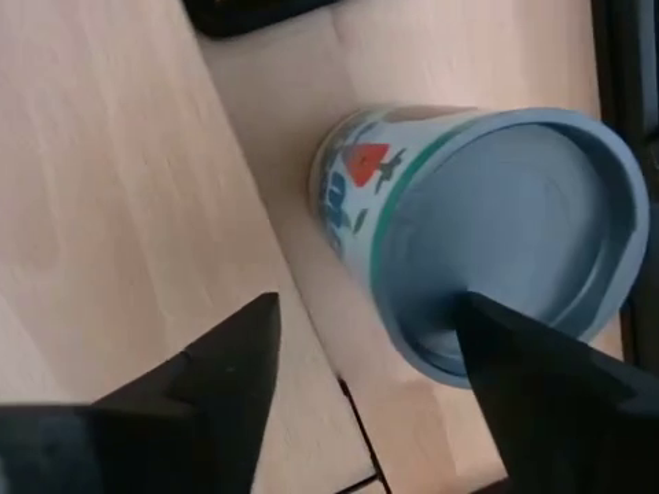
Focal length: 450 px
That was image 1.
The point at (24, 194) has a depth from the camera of 11.1 cm.
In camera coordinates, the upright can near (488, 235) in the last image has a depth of 10.1 cm.
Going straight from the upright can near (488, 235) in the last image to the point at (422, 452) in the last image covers 15.6 cm.
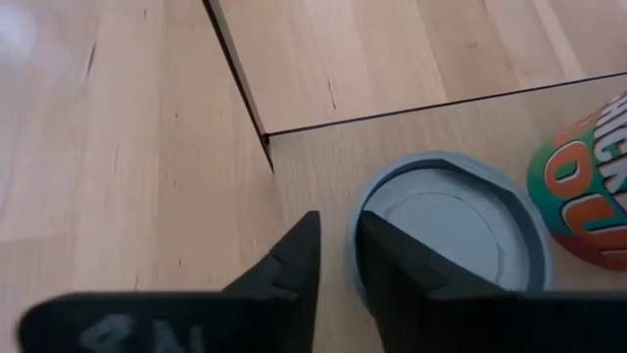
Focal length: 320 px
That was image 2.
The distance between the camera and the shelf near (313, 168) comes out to 13.3 cm.
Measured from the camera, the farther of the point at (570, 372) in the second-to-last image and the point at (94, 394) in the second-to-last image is the point at (94, 394) in the second-to-last image.
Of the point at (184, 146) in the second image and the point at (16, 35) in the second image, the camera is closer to the point at (184, 146) in the second image.
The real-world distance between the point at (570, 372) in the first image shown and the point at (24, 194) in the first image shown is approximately 12.6 cm.
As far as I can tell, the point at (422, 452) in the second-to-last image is 21.7 cm from the camera.
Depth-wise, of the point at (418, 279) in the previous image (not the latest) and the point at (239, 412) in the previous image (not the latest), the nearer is the point at (239, 412) in the previous image (not the latest).
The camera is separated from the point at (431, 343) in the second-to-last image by 10.6 cm.
